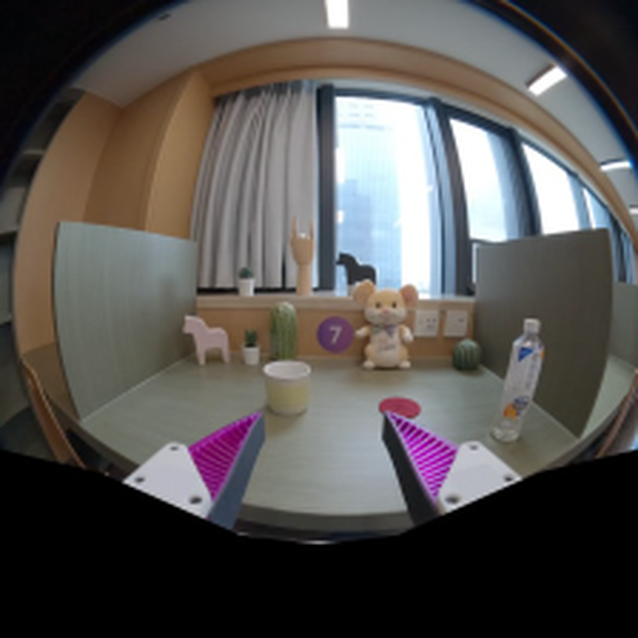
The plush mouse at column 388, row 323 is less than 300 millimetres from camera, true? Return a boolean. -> false
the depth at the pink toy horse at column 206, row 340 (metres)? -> 0.703 metres
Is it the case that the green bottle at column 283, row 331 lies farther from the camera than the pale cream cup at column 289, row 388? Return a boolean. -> true
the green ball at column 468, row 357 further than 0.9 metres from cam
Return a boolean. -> false
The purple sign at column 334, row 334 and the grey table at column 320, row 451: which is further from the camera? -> the purple sign
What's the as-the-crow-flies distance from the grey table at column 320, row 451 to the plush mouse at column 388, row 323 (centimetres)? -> 44.1 centimetres
